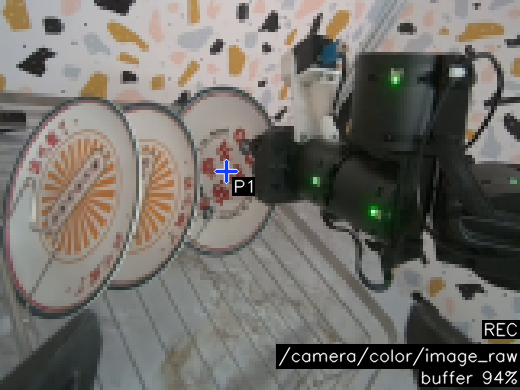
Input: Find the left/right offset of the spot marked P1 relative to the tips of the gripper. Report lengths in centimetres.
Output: 2.9 centimetres to the left
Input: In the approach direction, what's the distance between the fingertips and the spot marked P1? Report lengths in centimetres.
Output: Around 28.6 centimetres
